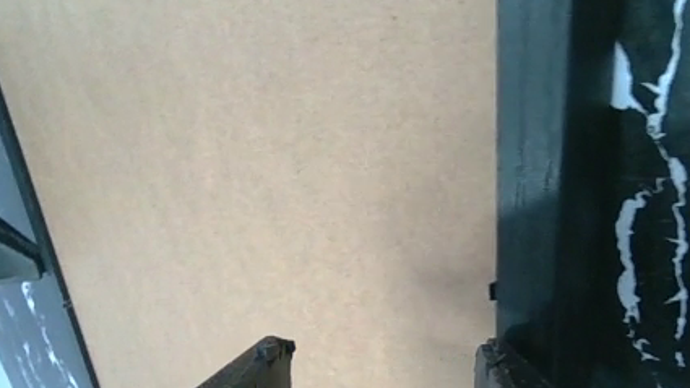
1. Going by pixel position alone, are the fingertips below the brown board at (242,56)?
yes
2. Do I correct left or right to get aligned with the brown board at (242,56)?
left
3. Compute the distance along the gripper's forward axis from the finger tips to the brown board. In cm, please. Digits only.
8.5
